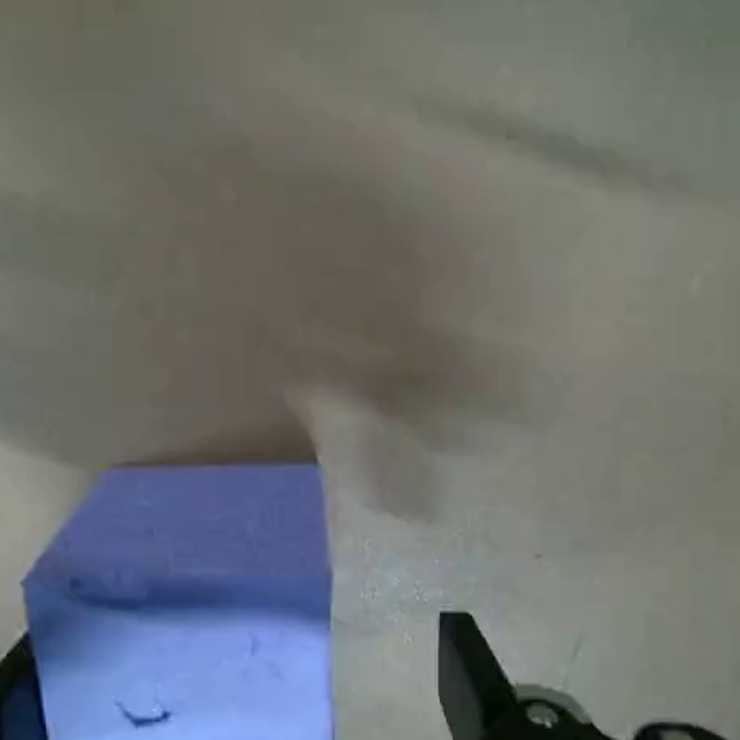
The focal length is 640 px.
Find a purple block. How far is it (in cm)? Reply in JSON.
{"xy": [181, 594], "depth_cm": 11.3}
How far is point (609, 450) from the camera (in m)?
0.177
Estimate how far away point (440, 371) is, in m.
0.172
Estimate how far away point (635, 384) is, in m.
0.173
